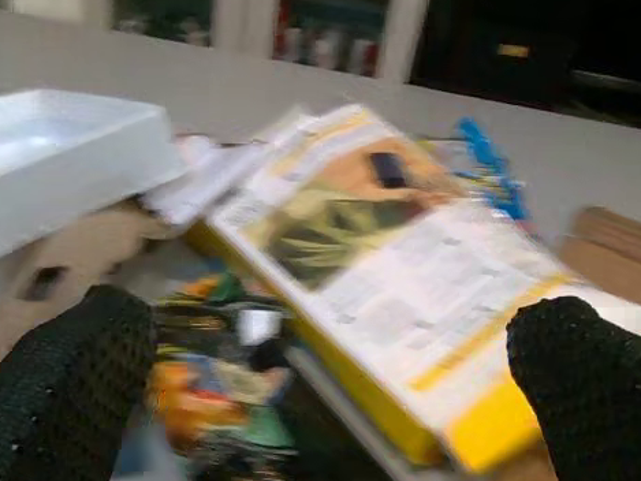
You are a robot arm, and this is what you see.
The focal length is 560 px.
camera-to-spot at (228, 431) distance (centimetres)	15.7
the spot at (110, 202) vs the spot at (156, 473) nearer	spot at (156, 473)
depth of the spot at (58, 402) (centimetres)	6.3
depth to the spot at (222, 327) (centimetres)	20.3
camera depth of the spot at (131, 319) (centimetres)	8.8
